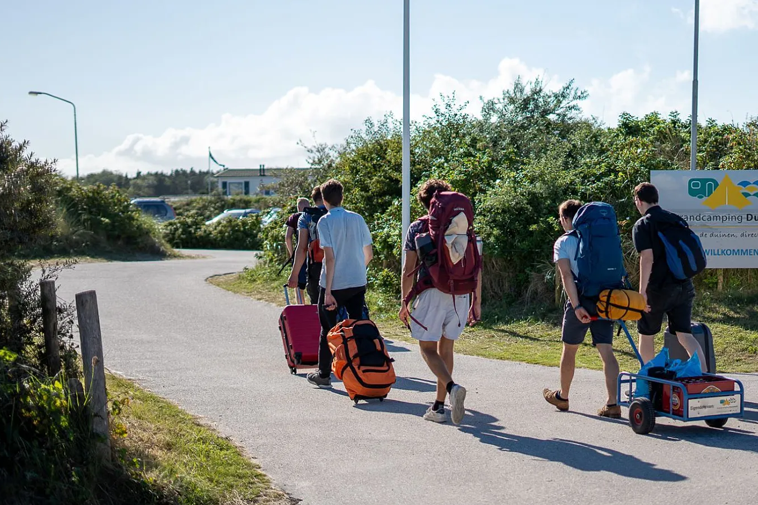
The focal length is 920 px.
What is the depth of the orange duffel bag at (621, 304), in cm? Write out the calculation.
Edge pixels: (596, 304), (647, 304)
Real size: about 37.2 cm
Size in pixels = 647 - 596 = 51 px
Depth = focal length * real size / size in pixels = 920 * 37.2 / 51 = 671.1 cm
